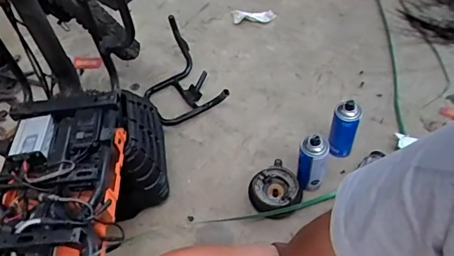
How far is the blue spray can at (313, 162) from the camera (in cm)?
99.0
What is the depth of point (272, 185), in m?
1.001
